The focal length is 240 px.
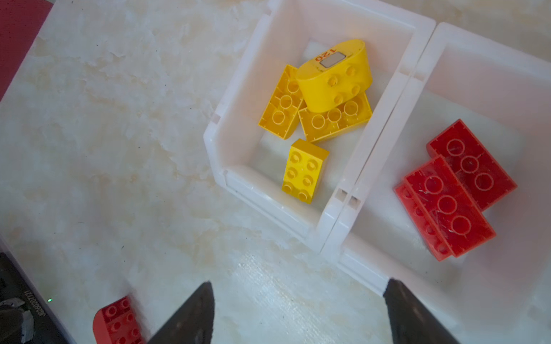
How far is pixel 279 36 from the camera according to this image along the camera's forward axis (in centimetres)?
20.2

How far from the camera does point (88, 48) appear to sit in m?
0.360

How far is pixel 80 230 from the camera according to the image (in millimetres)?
351

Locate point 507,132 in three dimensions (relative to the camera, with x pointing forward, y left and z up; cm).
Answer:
(18.6, -20.0, 3.1)

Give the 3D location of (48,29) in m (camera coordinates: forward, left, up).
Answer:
(0.388, 0.337, 0.201)

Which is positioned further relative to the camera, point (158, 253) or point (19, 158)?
point (19, 158)

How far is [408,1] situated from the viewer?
8.59 inches

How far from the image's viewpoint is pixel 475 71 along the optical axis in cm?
14.7

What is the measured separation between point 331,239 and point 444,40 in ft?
0.478

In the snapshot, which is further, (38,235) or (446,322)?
(38,235)

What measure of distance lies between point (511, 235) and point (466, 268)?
0.163 feet

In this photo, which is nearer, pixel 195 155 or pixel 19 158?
pixel 195 155

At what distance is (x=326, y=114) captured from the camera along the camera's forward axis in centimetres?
22.0

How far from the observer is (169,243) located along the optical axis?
11.96 inches

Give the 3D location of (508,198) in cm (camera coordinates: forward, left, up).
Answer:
(17.2, -18.2, -2.0)

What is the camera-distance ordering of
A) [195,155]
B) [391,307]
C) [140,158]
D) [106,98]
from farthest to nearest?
[106,98] > [140,158] > [195,155] > [391,307]

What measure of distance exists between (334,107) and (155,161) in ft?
0.757

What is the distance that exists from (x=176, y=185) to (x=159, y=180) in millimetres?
24

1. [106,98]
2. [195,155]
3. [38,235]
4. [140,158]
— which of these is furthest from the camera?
[38,235]

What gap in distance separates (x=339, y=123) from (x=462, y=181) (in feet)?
0.360

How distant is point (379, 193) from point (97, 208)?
0.351 metres

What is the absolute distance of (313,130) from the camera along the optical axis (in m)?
0.224

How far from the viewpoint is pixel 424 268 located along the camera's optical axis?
8.12 inches
